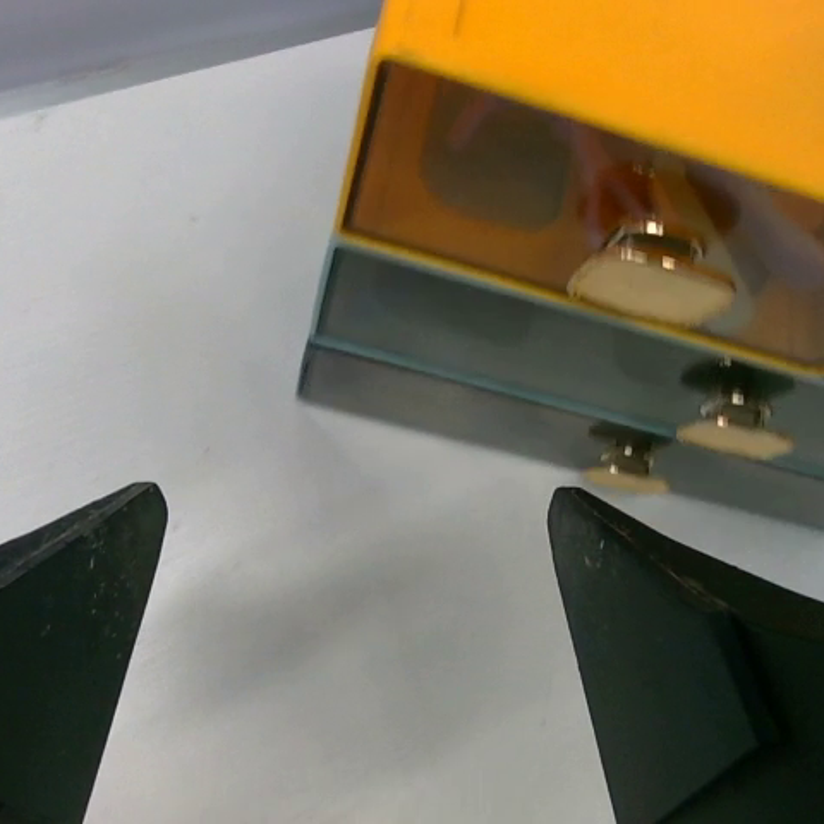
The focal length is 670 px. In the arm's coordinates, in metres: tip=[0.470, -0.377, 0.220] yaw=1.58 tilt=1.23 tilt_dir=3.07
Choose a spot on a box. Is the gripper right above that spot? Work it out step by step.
Box: at (611, 103)
Spot straight below the gripper: (282, 585)
Offset right in the picture: about 0.041 m
Offset up in the picture: about 0.071 m
Picture right, in the arm's axes = (cos(yaw), sin(yaw)) = (cos(1.58), sin(1.58)) = (-0.009, 1.000)
Picture up, in the arm's axes = (-sin(yaw), cos(yaw)) = (-1.000, -0.009)
Move = offset right * picture right + offset up * picture up = 0.041 * (-0.009, 1.000) + 0.071 * (-1.000, -0.009) = (-0.071, 0.040) m
Goal = tip + move = (0.470, -0.377) + (-0.071, 0.040) = (0.399, -0.337) m
Distance to move = sqrt((-0.071)^2 + 0.040^2) = 0.081 m
Lined up (within 0.02 m)? 0.081 >= 0.02, so no
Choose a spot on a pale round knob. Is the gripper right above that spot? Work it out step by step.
Pale round knob: at (649, 275)
Spot straight below the gripper: (282, 585)
Offset right in the picture: about 0.067 m
Offset up in the picture: about 0.053 m
Picture right, in the arm's axes = (cos(yaw), sin(yaw)) = (cos(1.58), sin(1.58)) = (-0.009, 1.000)
Picture up, in the arm's axes = (-sin(yaw), cos(yaw)) = (-1.000, -0.009)
Move = offset right * picture right + offset up * picture up = 0.067 * (-0.009, 1.000) + 0.053 * (-1.000, -0.009) = (-0.054, 0.067) m
Goal = tip + move = (0.470, -0.377) + (-0.054, 0.067) = (0.416, -0.310) m
Distance to move = sqrt((-0.054)^2 + 0.067^2) = 0.086 m
Lined up (within 0.02 m)? 0.086 >= 0.02, so no
